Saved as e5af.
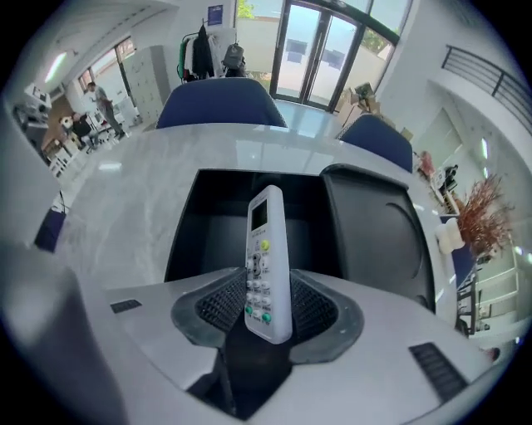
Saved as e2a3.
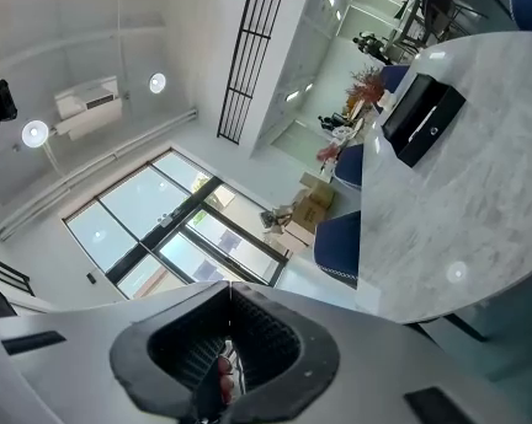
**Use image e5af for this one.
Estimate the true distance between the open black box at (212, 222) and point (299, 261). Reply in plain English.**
Going straight from the open black box at (212, 222) to point (299, 261) covers 11.4 centimeters.

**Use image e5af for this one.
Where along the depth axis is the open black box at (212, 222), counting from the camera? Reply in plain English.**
The open black box at (212, 222) is at a depth of 14.7 centimeters.

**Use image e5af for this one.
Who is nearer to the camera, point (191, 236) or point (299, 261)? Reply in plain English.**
Between point (191, 236) and point (299, 261), the lens is nearest to point (191, 236).

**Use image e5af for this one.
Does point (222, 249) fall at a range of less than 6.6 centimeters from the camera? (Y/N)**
N

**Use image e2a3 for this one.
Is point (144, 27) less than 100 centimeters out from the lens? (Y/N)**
N

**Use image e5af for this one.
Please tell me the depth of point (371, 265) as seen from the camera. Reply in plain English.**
The camera is separated from point (371, 265) by 7.7 centimeters.

